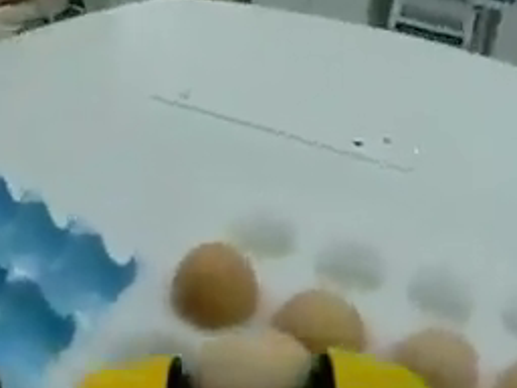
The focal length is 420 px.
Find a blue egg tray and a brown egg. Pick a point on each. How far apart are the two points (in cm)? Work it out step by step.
Blue egg tray: pixel (15, 279), depth ≈ 17.7 cm
Brown egg: pixel (213, 289), depth ≈ 17.6 cm
Offset across the image ≈ 9.8 cm
Depth offset = 17.7 - 17.6 = 0.1 cm
Distance = sqrt(offset across the image^2 + depth offset^2) = sqrt(9.8^2 + 0.1^2) = 9.8 cm
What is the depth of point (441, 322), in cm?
18.3
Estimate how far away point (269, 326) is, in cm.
17.1
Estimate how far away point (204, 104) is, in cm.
45.8
